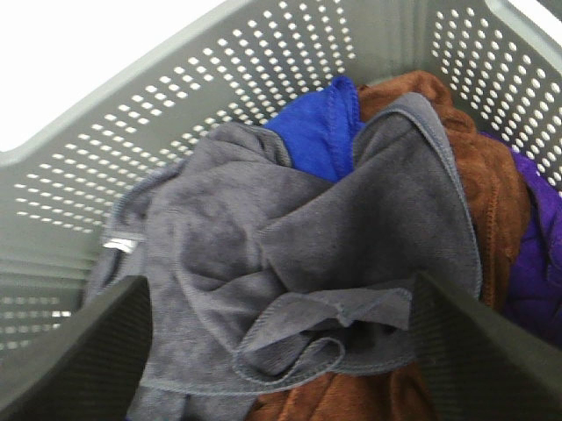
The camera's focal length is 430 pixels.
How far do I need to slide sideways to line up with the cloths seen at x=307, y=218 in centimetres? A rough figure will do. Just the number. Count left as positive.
-2
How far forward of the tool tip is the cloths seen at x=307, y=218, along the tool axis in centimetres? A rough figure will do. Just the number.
12
